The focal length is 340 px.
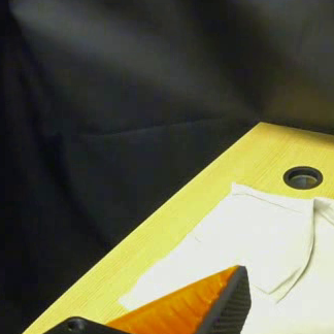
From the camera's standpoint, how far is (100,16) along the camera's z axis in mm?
408

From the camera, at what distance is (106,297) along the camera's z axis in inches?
11.77

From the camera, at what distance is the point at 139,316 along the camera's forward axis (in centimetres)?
11.6

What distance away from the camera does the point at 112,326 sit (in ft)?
0.361

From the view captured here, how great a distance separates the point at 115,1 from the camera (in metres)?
0.387

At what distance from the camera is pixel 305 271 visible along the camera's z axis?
10.21 inches

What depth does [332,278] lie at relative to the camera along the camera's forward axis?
0.803ft

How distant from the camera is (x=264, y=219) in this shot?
317mm

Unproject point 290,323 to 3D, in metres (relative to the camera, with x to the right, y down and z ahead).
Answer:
(0.081, 0.144, 0.226)

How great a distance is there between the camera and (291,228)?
0.297 metres
